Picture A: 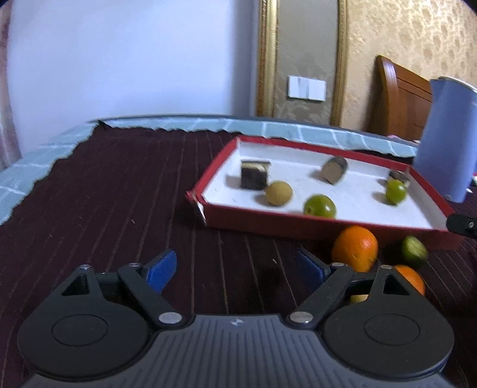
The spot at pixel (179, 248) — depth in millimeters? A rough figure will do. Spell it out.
One hundred ninety-three millimetres

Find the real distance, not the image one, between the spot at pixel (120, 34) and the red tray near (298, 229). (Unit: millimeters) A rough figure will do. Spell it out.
Nine hundred ninety-three millimetres

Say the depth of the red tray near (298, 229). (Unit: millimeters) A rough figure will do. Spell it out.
One hundred ninety-four millimetres

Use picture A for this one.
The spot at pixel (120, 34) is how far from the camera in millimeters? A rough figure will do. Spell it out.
Six hundred forty-nine millimetres

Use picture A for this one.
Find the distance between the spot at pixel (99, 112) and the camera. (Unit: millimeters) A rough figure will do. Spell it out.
Eight hundred six millimetres

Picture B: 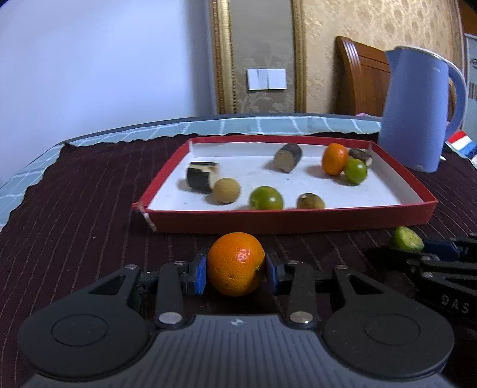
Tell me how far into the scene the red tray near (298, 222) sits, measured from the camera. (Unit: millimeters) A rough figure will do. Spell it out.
One hundred ninety-three millimetres

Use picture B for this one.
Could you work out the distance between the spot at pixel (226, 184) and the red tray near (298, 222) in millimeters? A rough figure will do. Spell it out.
Eighty-eight millimetres

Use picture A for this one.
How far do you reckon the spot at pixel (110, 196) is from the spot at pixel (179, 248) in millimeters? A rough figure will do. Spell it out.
One hundred thirty-eight millimetres

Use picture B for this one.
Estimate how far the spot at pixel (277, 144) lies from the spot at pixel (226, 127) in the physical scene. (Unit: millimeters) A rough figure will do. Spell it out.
Two hundred twelve millimetres

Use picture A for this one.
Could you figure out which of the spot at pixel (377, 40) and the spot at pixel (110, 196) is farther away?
The spot at pixel (377, 40)

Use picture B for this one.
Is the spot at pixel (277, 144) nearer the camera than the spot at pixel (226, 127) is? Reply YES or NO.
YES

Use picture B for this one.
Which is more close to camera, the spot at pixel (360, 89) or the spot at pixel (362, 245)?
The spot at pixel (362, 245)

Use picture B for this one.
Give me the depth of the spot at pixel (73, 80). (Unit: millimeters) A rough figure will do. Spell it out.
Six hundred fifty-seven millimetres

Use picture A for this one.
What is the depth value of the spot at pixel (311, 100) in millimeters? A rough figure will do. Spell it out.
Eight hundred forty-two millimetres

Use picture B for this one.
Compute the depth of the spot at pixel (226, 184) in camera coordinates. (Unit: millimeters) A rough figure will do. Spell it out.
Two hundred forty millimetres

